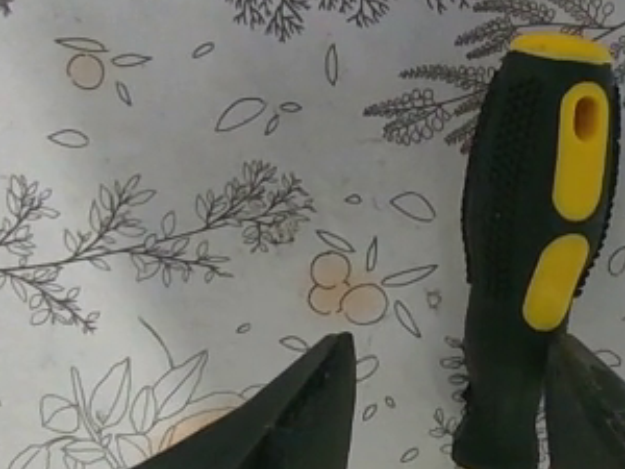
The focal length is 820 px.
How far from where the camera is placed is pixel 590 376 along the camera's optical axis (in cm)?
11.2

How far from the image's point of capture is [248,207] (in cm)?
17.0

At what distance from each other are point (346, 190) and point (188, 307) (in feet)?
0.14

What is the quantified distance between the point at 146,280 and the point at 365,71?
6.3 cm

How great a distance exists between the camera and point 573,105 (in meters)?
0.13

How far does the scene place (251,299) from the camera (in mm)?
173

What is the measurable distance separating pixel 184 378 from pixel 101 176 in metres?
0.04

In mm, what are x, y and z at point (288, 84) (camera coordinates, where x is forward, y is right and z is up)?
(163, -4, 29)

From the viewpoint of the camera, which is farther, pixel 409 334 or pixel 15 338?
pixel 15 338

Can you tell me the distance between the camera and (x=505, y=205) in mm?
135

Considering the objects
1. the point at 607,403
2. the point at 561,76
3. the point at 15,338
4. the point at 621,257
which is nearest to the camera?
the point at 607,403

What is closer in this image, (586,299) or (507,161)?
(507,161)

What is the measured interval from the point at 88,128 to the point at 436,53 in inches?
2.83

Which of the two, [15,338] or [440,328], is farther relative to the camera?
[15,338]

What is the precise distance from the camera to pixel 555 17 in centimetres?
14.9

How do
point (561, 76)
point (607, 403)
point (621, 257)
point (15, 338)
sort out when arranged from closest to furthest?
point (607, 403) → point (561, 76) → point (621, 257) → point (15, 338)

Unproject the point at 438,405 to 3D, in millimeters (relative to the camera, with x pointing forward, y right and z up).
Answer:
(168, 26, -36)

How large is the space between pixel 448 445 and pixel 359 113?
2.81 inches

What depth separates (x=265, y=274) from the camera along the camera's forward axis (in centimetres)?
17.1

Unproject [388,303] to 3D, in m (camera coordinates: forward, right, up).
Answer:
(0.167, 0.016, -0.014)

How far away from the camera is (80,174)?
177 millimetres

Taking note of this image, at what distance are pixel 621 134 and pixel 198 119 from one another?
0.08 metres

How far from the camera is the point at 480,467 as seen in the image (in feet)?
0.50
